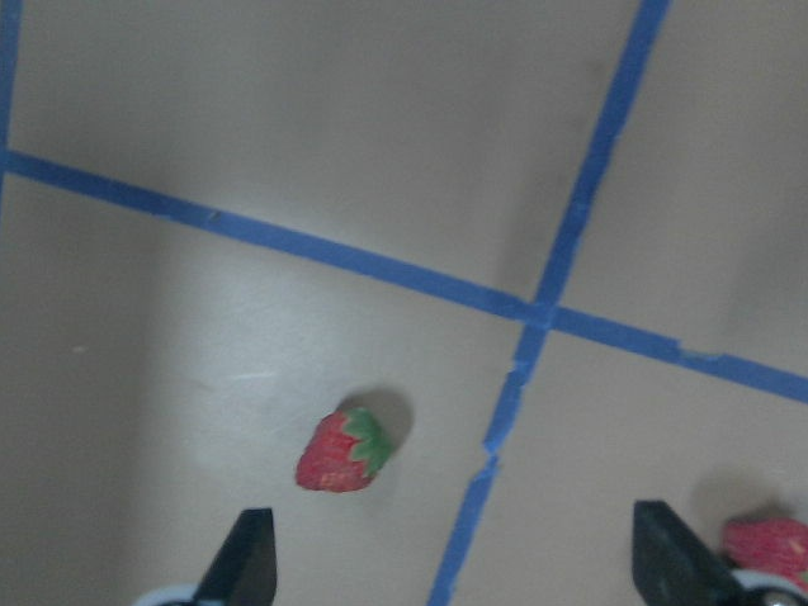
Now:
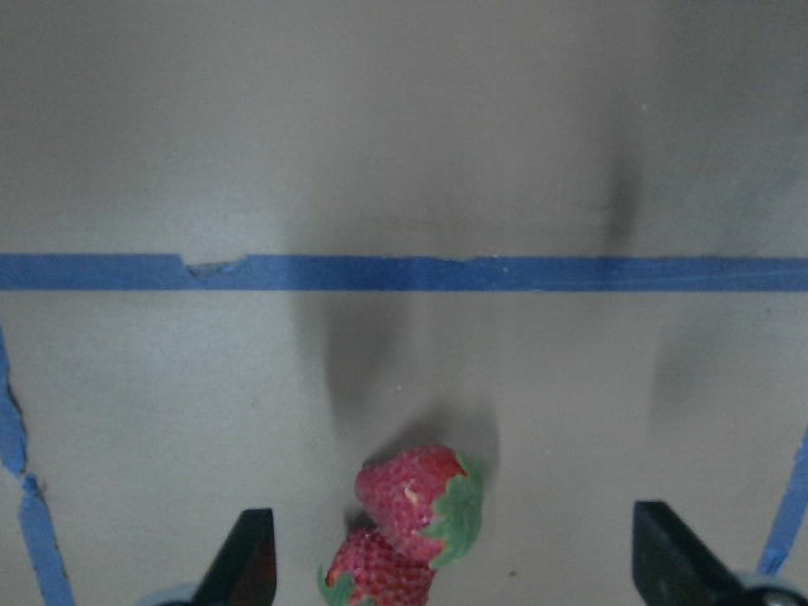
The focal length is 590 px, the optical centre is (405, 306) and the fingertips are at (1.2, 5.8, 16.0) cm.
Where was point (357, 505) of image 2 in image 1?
[719, 546]
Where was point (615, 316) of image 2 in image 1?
out of view
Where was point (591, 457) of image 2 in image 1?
out of view
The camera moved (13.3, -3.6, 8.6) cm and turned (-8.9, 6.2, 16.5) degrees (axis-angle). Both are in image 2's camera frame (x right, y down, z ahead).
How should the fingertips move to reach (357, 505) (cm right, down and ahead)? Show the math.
Match in image 1: (719, 546)
Lens distortion: small
Without the rotation = (719, 546) rotated by (8.9, -6.2, -16.5) degrees = (669, 356)
Shift in x = 669 - 357 = 312 px
Pixels from centre = 669 - 405 = 264 px
Depth = (focal length · move right - pixels from centre · move ahead) / shift = (590 · 13.3 - 264 · 8.6) / 312 = (7847 - 2270.4) / 312 = 5576.6 / 312 = 17.9 cm
Right of the camera = (x - centre x) · depth / focal length = (357 - 405) · 17.9 / 590 = -1.5 cm
Down from the camera = (y - centre y) · depth / focal length = (505 - 306) · 17.9 / 590 = 6.0 cm
Offset = (right, down, depth) - fingertips = (-1.5, 6.0, 17.9) - (1.2, 5.8, 16.0) = (-2.7, 0.2, 1.9) cm
Between the fingers? no
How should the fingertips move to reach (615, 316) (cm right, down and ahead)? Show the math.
Match in image 1: out of view, so can't triangulate
Depth ≈ 16.2 cm
Right of the camera = (x - centre x) · depth / focal length = (615 - 405) · 16.2 / 590 = 5.8 cm
Down from the camera = (y - centre y) · depth / focal length = (316 - 306) · 16.2 / 590 = 0.3 cm
Offset = (right, down, depth) - fingertips = (5.8, 0.3, 16.2) - (1.2, 5.8, 16.0) = (4.6, -5.5, 0.2) cm
Between the fingers? no
